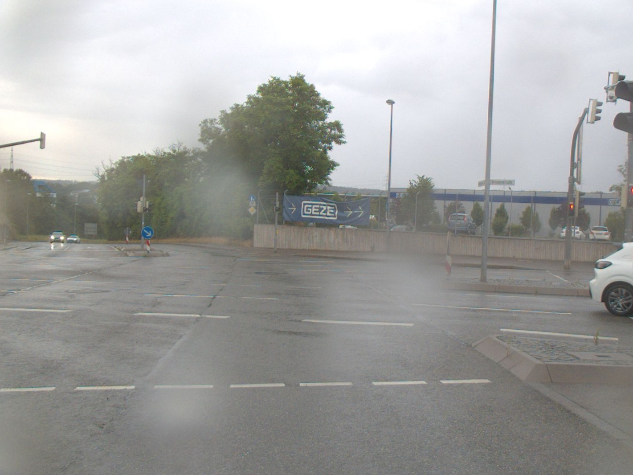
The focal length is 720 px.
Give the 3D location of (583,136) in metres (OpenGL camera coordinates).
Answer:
(11.99, 4.33, -31.97)

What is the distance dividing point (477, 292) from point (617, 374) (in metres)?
10.1

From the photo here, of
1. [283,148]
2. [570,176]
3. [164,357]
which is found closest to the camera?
[164,357]

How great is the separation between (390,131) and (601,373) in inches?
1281

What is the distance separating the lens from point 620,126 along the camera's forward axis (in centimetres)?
637

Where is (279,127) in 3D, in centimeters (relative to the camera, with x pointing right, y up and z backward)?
(-240, 688, -4700)

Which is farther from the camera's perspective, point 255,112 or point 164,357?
point 255,112

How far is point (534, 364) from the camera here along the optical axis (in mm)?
7611

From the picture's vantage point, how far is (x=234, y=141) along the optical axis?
1999 inches

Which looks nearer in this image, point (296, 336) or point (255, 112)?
point (296, 336)

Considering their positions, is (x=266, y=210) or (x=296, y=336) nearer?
(x=296, y=336)

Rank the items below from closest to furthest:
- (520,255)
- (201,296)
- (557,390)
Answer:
(557,390) < (201,296) < (520,255)

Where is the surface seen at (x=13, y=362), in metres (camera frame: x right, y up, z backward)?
(-3.32, -1.31, -7.99)

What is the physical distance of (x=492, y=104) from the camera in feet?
64.7

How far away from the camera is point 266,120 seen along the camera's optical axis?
152ft

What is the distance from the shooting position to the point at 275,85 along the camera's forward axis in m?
49.4

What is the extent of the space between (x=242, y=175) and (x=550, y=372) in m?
45.8

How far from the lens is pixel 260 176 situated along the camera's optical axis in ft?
171

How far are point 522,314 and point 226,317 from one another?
5.36 metres

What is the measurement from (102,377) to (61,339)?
274 cm

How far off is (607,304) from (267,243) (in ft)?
110

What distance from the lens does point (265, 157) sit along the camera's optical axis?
5018cm

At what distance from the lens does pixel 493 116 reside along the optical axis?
64.8 feet
